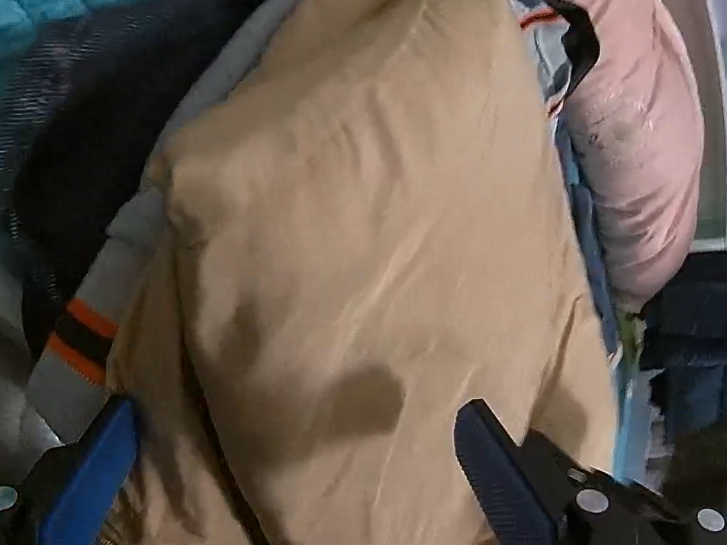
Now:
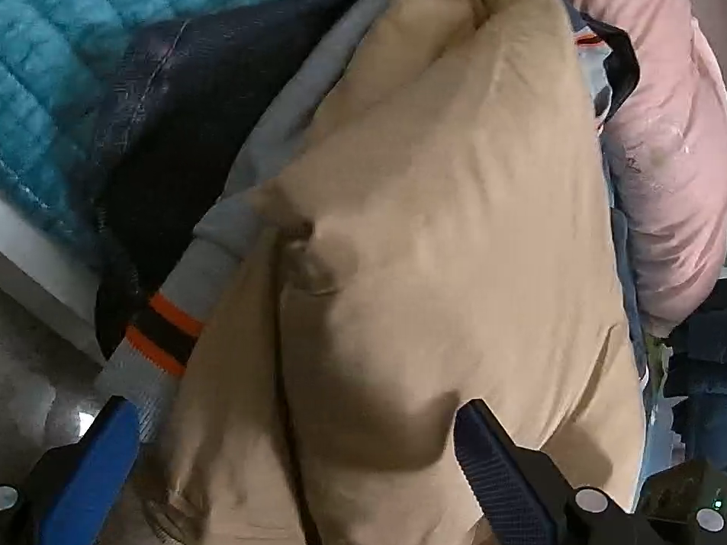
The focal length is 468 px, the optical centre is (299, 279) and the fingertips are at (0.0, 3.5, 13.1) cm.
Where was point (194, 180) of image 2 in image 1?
[105, 179]
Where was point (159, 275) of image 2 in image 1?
[75, 278]
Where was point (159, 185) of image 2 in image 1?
[66, 186]
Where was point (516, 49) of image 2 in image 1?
[440, 10]
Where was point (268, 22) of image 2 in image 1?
[178, 8]
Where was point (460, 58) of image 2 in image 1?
[376, 23]
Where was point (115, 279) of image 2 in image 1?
[35, 285]
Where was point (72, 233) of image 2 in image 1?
out of view
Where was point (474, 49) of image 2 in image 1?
[393, 14]
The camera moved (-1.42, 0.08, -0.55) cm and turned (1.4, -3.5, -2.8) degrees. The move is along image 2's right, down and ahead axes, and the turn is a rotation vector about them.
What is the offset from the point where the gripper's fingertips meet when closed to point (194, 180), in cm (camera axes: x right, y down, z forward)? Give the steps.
Match in image 1: (105, 179)
Lens distortion: too large to triangulate
Depth ≈ 11.7 cm
Right of the camera = (x - centre x) * depth / focal length = (194 - 299) * 11.7 / 468 = -2.6 cm
Down from the camera = (y - centre y) * depth / focal length = (180 - 279) * 11.7 / 468 = -2.5 cm
From the fingertips = (right, down, depth) - fingertips = (-2.6, -2.5, 11.7) - (0.0, 3.5, 13.1) = (-2.6, -6.0, -1.4) cm
Between the fingers? no
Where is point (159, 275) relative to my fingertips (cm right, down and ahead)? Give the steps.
Match in image 1: (75, 278)
Lens distortion: too large to triangulate
Depth ≈ 11.7 cm
Right of the camera = (x - centre x) * depth / focal length = (159 - 299) * 11.7 / 468 = -3.5 cm
Down from the camera = (y - centre y) * depth / focal length = (275 - 279) * 11.7 / 468 = -0.1 cm
From the fingertips = (right, down, depth) - fingertips = (-3.5, -0.1, 11.7) - (0.0, 3.5, 13.1) = (-3.5, -3.6, -1.4) cm
Between the fingers? no
